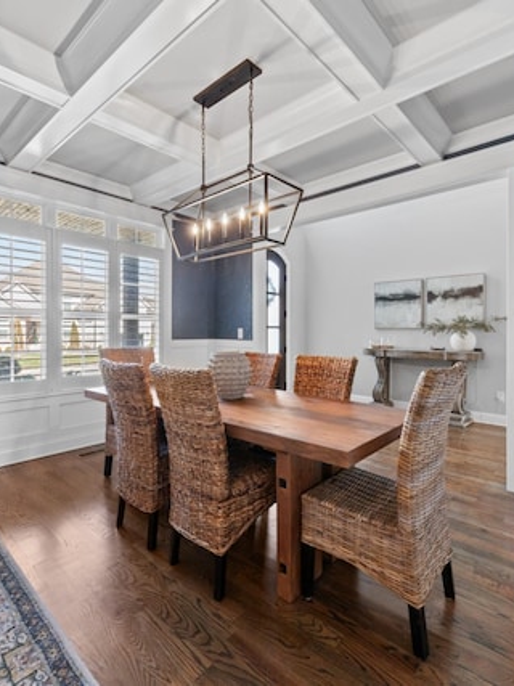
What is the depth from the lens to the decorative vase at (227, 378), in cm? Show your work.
Edges: (229, 351), (229, 400)
Real size across the view ≈ 31.4 cm
Size in pixels = 400 - 351 = 49 px
Focal length ≈ 390 px
Depth = focal length × real size / size in pixels = 390 × 31.4 / 49 = 249.9 cm
